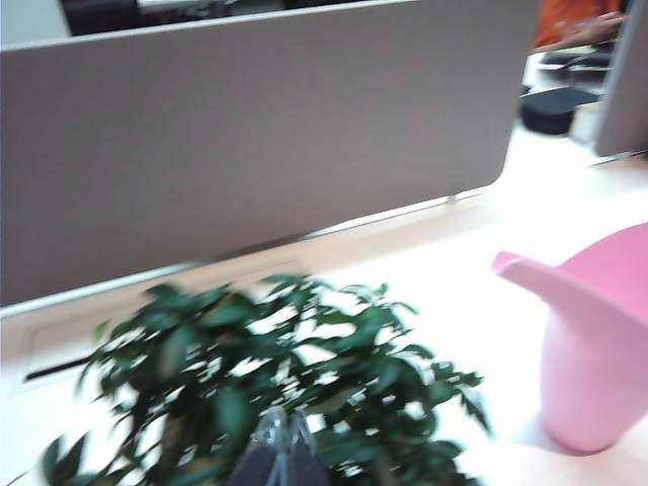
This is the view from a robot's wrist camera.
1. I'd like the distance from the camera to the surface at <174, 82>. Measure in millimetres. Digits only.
574
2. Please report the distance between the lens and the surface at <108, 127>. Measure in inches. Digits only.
22.7
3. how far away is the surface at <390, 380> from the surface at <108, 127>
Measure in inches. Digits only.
20.8
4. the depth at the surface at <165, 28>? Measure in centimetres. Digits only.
54.3
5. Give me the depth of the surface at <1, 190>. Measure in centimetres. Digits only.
57.4
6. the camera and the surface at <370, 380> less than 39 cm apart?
yep
